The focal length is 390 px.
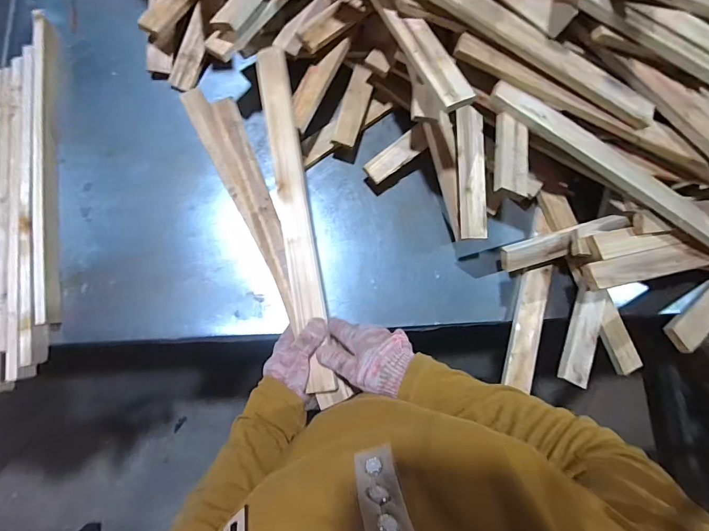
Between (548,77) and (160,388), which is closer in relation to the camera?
(548,77)

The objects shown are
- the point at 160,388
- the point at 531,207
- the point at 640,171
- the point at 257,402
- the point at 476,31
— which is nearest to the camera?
the point at 257,402

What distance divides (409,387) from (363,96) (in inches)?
18.28

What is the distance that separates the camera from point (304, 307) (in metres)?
0.506

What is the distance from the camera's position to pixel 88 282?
59.2cm

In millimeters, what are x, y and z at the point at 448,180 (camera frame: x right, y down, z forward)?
(146, -134, 603)

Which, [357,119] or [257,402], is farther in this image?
[357,119]

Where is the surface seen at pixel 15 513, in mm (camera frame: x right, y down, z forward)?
(-1019, 742, 1155)

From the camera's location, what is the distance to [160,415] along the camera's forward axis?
127.2 cm

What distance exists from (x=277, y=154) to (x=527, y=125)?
34.9 cm

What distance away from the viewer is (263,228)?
1.827 ft

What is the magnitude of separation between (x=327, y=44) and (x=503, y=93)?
0.887 feet

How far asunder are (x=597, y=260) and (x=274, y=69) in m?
0.552

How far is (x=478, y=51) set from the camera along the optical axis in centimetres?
50.9

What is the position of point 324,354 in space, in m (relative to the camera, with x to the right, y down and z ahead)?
(-0.038, 0.108, 0.478)

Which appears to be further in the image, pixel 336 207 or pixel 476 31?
pixel 336 207

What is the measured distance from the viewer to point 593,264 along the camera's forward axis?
58.6cm

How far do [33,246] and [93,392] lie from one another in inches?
35.35

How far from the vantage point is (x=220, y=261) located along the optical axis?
619mm

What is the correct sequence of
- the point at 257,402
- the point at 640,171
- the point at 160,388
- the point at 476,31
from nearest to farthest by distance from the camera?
the point at 257,402, the point at 476,31, the point at 640,171, the point at 160,388

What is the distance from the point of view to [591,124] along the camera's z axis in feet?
1.793

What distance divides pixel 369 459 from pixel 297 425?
0.219 metres

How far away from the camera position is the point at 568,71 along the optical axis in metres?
0.521
